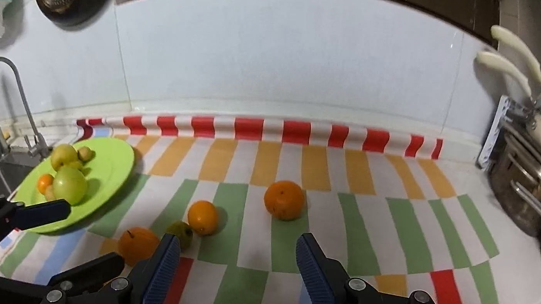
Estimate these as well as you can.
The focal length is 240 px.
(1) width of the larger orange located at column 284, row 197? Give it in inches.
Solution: approx. 1.6 inches
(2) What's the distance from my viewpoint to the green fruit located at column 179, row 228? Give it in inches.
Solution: approx. 8.3 inches
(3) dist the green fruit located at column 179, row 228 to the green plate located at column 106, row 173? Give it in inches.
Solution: approx. 7.1 inches
